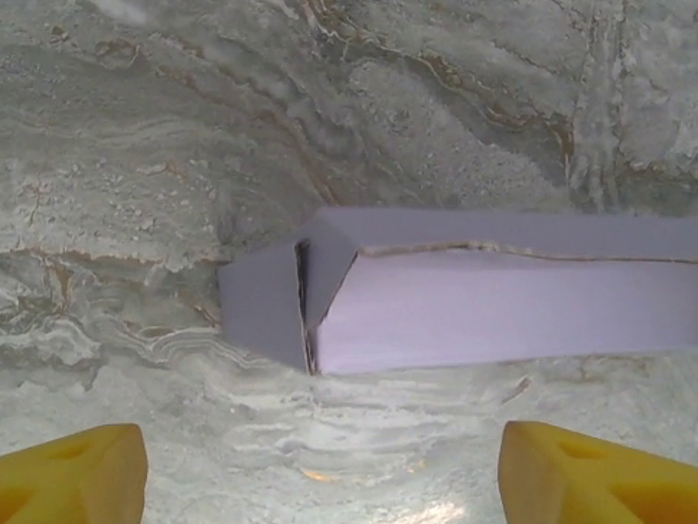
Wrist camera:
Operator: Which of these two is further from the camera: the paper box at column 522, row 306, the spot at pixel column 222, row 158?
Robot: spot at pixel column 222, row 158
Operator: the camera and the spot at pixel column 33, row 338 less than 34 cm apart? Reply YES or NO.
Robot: YES
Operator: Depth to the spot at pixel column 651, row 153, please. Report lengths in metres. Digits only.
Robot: 0.421
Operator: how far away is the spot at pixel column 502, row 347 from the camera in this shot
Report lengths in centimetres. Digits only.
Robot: 18.6
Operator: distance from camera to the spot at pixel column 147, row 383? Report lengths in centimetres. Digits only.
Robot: 28.3
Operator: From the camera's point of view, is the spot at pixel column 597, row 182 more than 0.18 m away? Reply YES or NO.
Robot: YES
